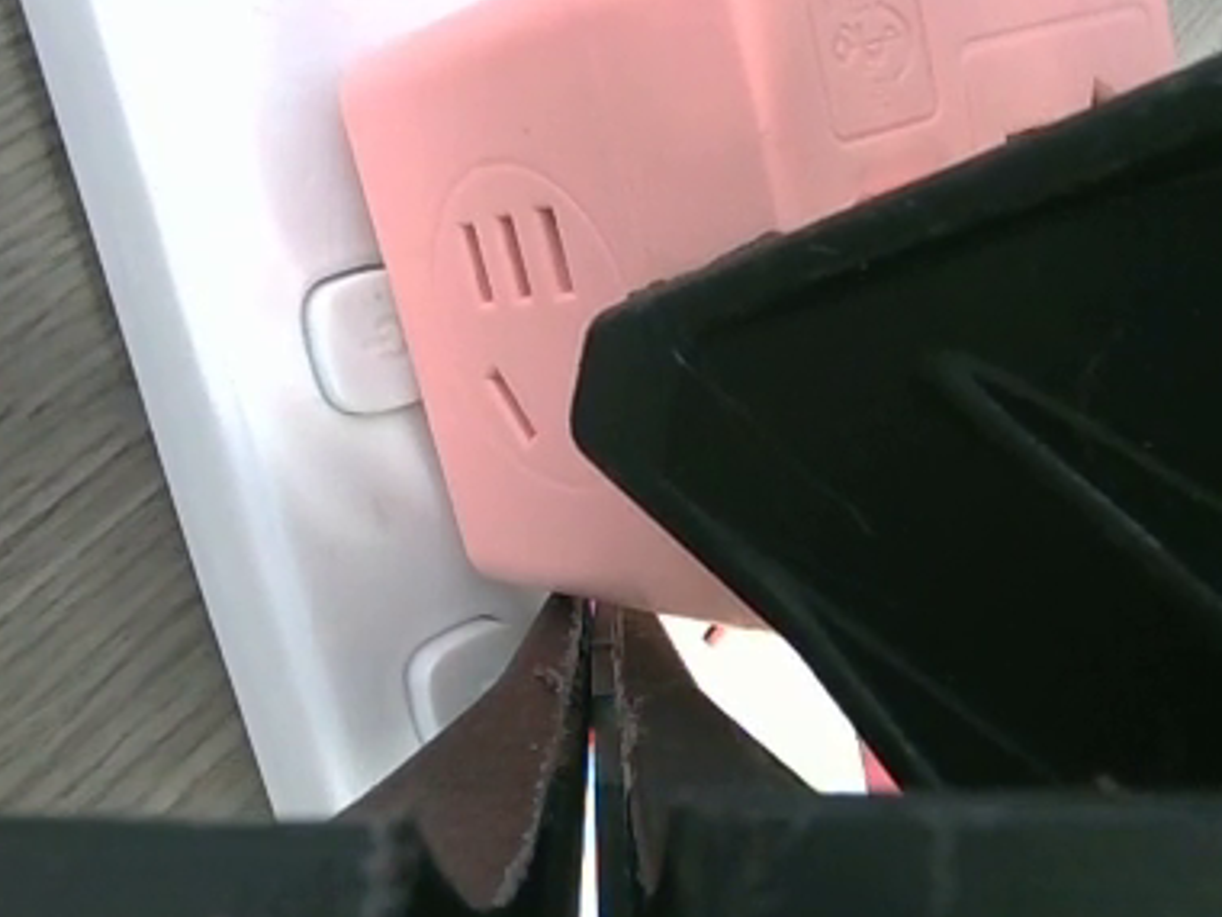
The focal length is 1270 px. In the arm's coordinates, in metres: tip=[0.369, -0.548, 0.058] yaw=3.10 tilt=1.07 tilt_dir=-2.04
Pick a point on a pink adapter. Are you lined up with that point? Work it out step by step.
Pink adapter: pixel (766, 59)
Going straight down, the gripper lands at: (435, 589)
Gap right in the picture ~ -0.027 m, ignoring height (the point only appears right of the landing spot because of the viewpoint)
Gap up in the picture ~ 0.043 m
Picture right, in the arm's axes = (cos(yaw), sin(yaw)) = (cos(3.10), sin(3.10)) = (-0.999, 0.042)
Picture up, in the arm's axes = (-sin(yaw), cos(yaw)) = (-0.042, -0.999)
Move = gap right * picture right + gap up * picture up = -0.027 * (-0.999, 0.042) + 0.043 * (-0.042, -0.999) = (0.025, -0.044) m
New position = tip + move = (0.369, -0.548) + (0.025, -0.044) = (0.394, -0.592) m
Distance to move = sqrt(0.025**2 + (-0.044)**2) = 0.051 m
Lined up (within 0.02 m)? 0.051 >= 0.02, so no
